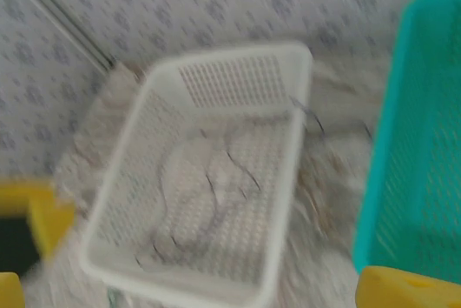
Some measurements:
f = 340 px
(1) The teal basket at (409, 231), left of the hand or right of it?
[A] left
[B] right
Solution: B
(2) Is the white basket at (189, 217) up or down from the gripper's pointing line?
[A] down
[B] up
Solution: A
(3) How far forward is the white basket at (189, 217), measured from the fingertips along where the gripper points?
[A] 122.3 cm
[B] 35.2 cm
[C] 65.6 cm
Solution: B
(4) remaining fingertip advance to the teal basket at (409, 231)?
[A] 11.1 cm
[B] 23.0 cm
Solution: B
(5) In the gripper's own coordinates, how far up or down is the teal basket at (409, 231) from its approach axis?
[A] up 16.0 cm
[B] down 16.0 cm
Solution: B
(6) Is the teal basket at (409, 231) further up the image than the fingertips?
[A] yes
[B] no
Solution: A
